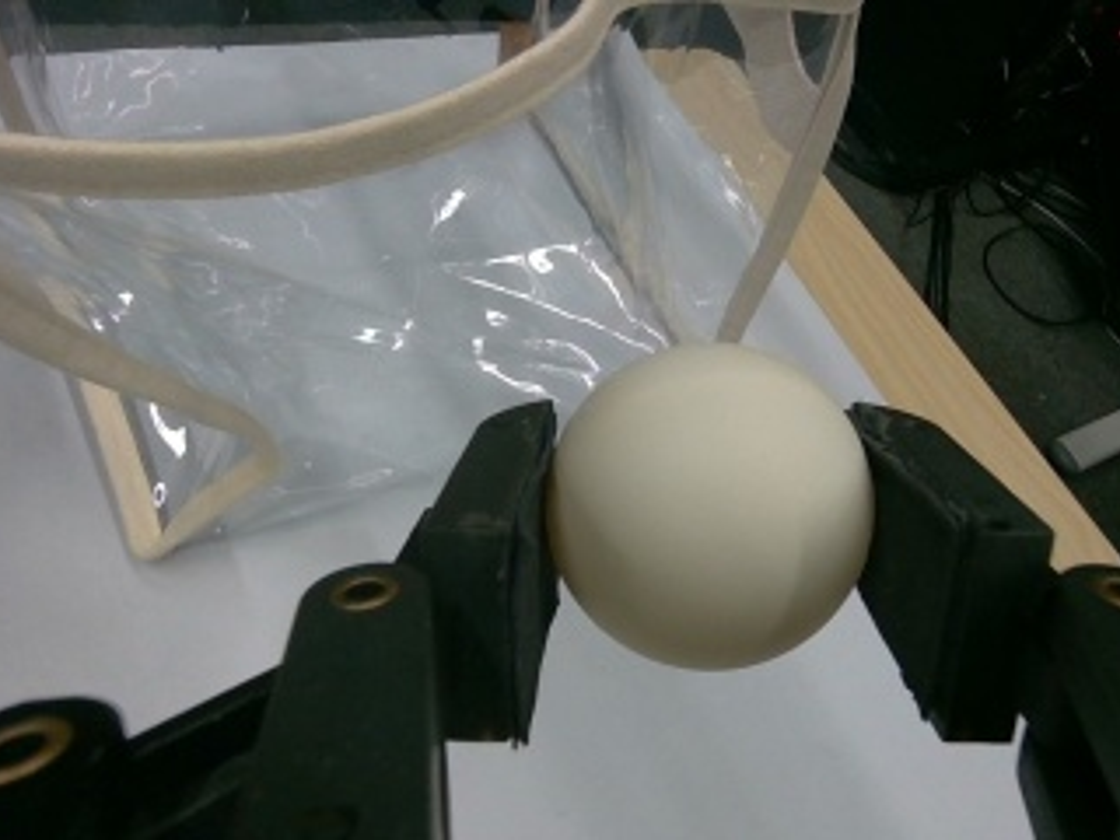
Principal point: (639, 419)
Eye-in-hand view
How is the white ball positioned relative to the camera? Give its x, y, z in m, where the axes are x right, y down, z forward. (0.007, 0.008, 0.082)
